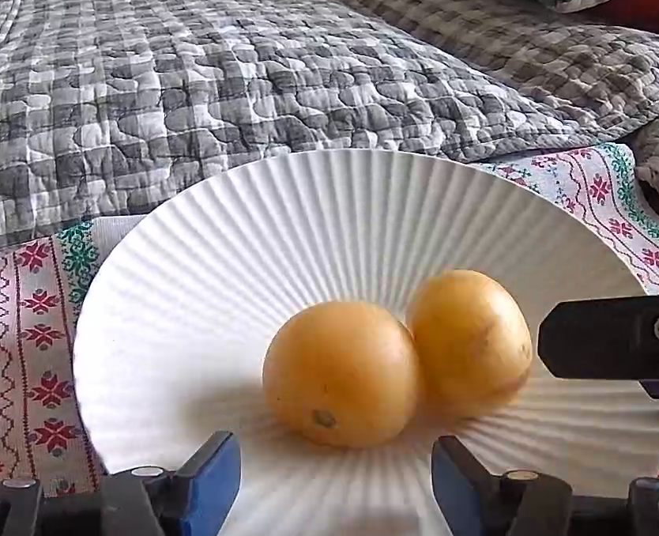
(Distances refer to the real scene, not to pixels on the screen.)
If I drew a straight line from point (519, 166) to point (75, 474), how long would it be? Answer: 0.269 m
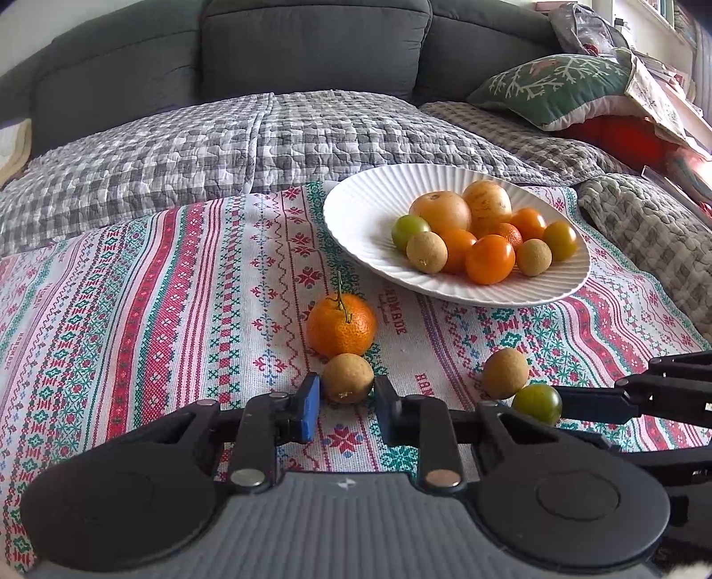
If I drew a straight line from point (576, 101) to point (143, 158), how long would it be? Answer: 0.643 m
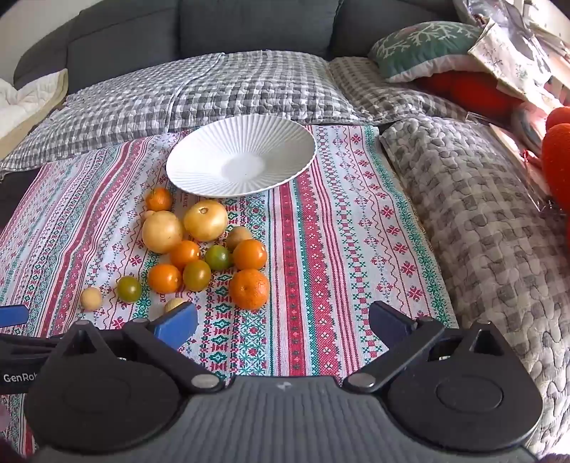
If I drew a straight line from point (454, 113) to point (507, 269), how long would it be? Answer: 0.386 m
